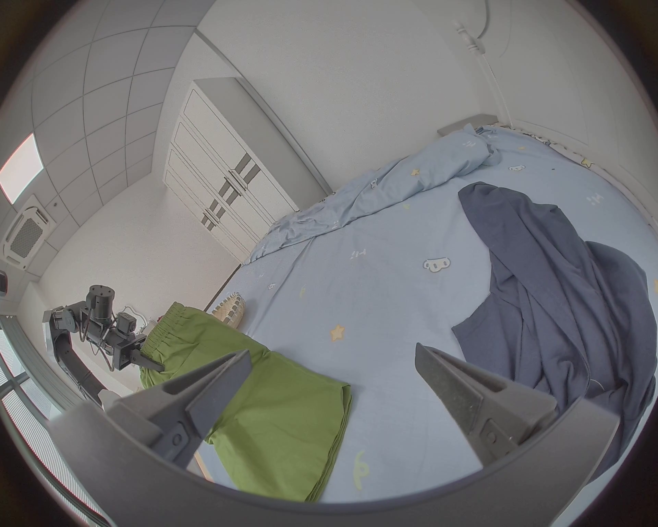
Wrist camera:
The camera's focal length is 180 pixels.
1. Okay, the surface at (x=301, y=396) versus the surface at (x=243, y=165): which one's closer to the camera?
The surface at (x=301, y=396).
2. In terms of distance to the camera, which is greater: the surface at (x=482, y=341) or the surface at (x=446, y=160)?
The surface at (x=446, y=160).
3. Need depth of the surface at (x=364, y=373) from the camera. Use centimeters. Say it as you would aloud.
Twenty-five centimetres.
